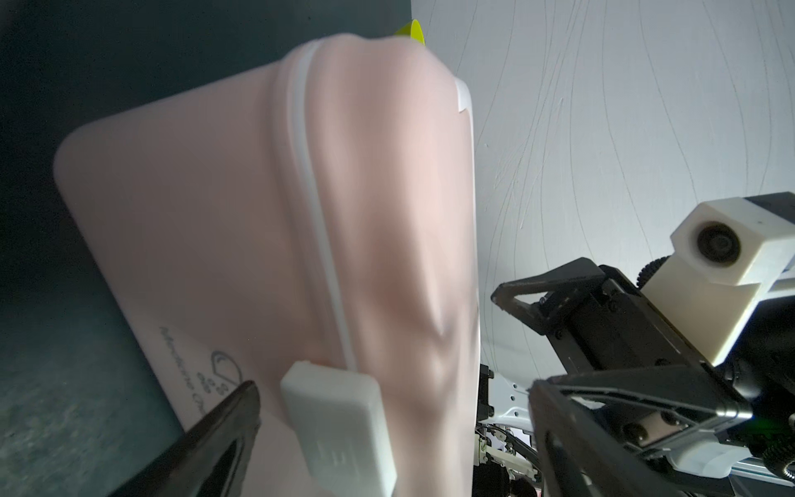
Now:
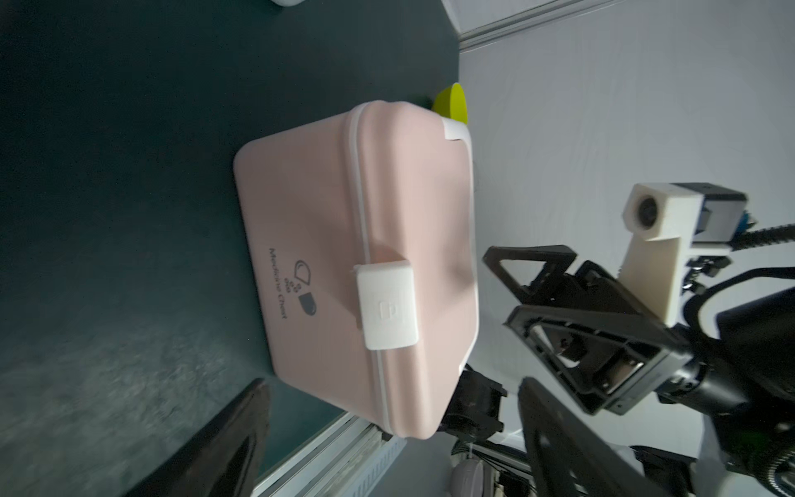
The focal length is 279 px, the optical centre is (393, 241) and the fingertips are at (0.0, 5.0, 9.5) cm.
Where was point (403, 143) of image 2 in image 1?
[417, 142]
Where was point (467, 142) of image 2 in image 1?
[469, 112]
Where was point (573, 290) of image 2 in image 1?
[591, 308]
